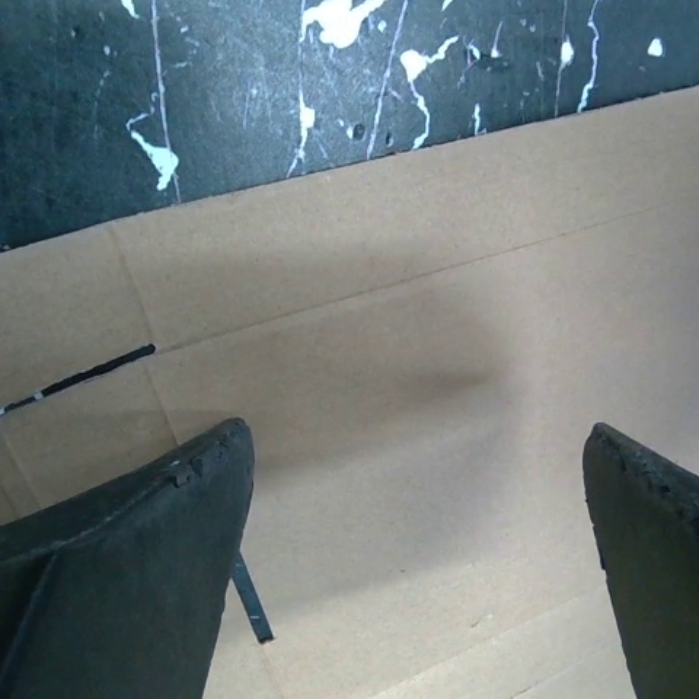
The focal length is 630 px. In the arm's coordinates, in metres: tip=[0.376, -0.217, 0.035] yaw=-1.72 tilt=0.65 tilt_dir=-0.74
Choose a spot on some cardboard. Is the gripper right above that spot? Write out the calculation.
Cardboard: pixel (443, 302)
Where the gripper would land: (391, 404)
Gap right in the picture ≈ 0.014 m
Gap up in the picture ≈ 0.025 m
Picture right, in the arm's axes = (cos(yaw), sin(yaw)) = (cos(-1.72), sin(-1.72)) = (-0.149, -0.989)
Picture up, in the arm's axes = (-sin(yaw), cos(yaw)) = (0.989, -0.149)
Move = gap right · picture right + gap up · picture up = 0.014 · (-0.149, -0.989) + 0.025 · (0.989, -0.149) = (0.023, -0.018) m
Goal = tip + move = (0.376, -0.217) + (0.023, -0.018) = (0.399, -0.235) m
Distance to move = √(0.023² + (-0.018)²) = 0.029 m
Lined up (within 0.02 m)? 0.029 ≥ 0.02, so no
